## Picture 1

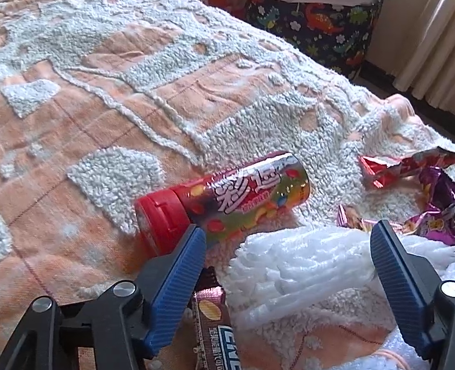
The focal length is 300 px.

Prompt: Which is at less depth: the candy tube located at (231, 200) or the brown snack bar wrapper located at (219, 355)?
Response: brown snack bar wrapper

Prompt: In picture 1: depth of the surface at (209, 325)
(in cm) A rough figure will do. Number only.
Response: 11

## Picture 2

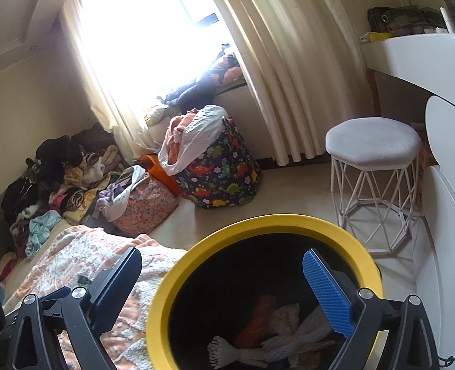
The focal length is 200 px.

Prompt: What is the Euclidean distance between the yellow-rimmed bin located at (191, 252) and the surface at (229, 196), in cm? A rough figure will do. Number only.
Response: 94

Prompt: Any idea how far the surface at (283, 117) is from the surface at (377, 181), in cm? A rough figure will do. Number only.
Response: 65

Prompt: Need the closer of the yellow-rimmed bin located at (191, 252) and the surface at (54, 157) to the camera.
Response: yellow-rimmed bin located at (191, 252)

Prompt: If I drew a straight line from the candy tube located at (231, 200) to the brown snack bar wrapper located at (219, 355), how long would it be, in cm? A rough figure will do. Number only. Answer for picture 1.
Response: 7

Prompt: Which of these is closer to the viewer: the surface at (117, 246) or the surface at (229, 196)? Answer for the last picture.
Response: surface at (117, 246)

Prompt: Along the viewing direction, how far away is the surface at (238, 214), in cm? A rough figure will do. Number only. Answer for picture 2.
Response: 122

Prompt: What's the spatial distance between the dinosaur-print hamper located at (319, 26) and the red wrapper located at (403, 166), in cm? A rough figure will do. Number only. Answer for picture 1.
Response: 87

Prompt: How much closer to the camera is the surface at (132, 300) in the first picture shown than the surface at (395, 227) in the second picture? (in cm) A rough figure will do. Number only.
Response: 57

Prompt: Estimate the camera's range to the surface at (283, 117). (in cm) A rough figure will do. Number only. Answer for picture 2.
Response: 107

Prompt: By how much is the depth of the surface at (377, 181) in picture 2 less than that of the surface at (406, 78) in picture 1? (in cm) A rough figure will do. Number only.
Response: 16

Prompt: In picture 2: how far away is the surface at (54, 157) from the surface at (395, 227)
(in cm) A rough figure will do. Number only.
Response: 239

